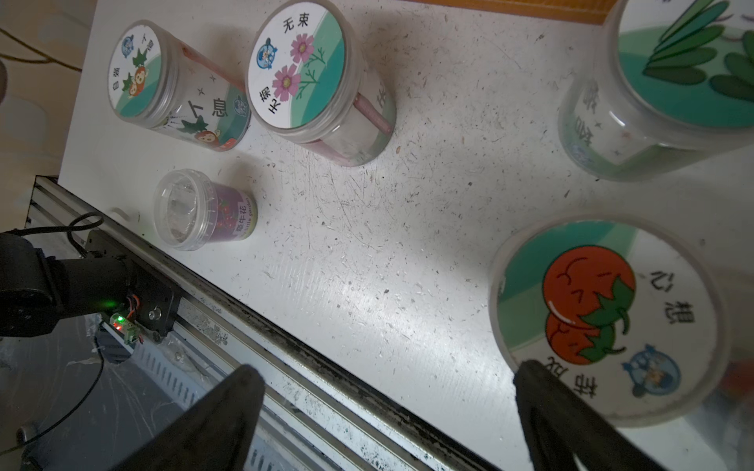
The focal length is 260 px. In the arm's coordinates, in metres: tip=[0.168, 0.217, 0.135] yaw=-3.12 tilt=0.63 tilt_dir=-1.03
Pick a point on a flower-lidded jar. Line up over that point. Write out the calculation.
Flower-lidded jar: pixel (297, 70)
Where the gripper would land: (437, 307)
Error right in the image ≈ -0.074 m
Error up in the image ≈ 0.152 m
Image right, in the arm's axes = (cos(yaw), sin(yaw)) = (cos(-3.12), sin(-3.12)) = (-1.000, -0.022)
Image up, in the arm's axes = (-sin(yaw), cos(yaw)) = (0.022, -1.000)
Move = error right · image right + error up · image up = -0.074 · (-1.000, -0.022) + 0.152 · (0.022, -1.000) = (0.077, -0.150) m
New position = tip + move = (0.168, 0.217) + (0.077, -0.150) = (0.245, 0.067) m
Distance to move = √(0.077² + (-0.150)²) = 0.169 m
Already lined up (within 0.02 m)? 0.169 ≥ 0.02, so no
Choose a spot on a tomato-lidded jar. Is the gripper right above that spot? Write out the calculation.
Tomato-lidded jar: pixel (603, 318)
Where the gripper would land: (437, 307)
Error right in the image ≈ 0.080 m
Error up in the image ≈ 0.018 m, after correcting for the viewing angle (in raw pixels, the point is below the landing spot)
Image right, in the arm's axes = (cos(yaw), sin(yaw)) = (cos(-3.12), sin(-3.12)) = (-1.000, -0.022)
Image up, in the arm's axes = (-sin(yaw), cos(yaw)) = (0.022, -1.000)
Move = error right · image right + error up · image up = 0.080 · (-1.000, -0.022) + 0.018 · (0.022, -1.000) = (-0.080, -0.020) m
New position = tip + move = (0.168, 0.217) + (-0.080, -0.020) = (0.088, 0.197) m
Distance to move = √((-0.080)² + (-0.020)²) = 0.082 m
Lined up (within 0.02 m)? 0.082 ≥ 0.02, so no
